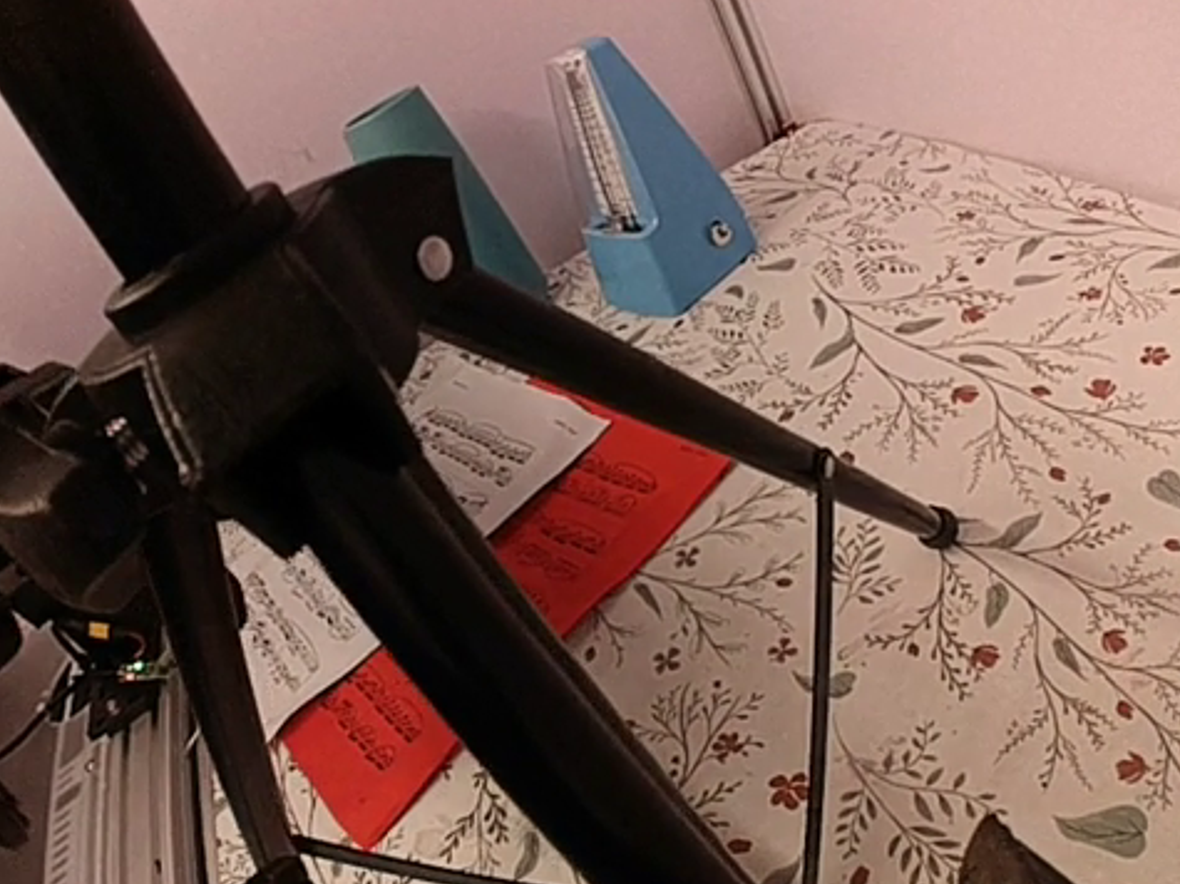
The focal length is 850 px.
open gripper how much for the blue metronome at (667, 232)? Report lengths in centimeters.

9 centimeters

